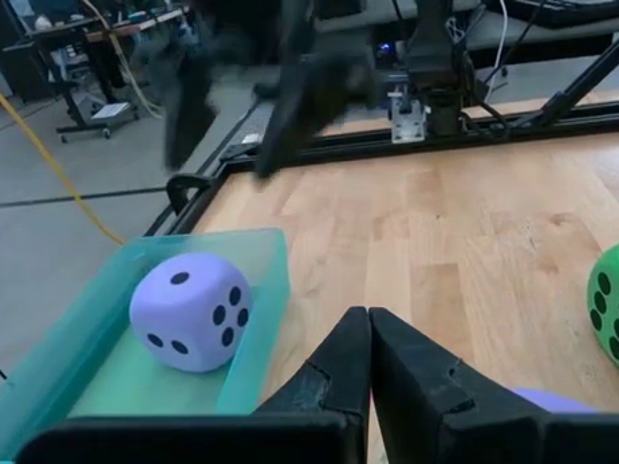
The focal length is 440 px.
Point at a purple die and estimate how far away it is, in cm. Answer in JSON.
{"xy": [190, 307], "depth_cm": 34.2}
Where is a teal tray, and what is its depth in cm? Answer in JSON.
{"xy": [89, 374], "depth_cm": 39.6}
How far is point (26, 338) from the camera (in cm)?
176.7
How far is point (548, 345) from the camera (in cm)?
34.3
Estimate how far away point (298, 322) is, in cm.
41.6
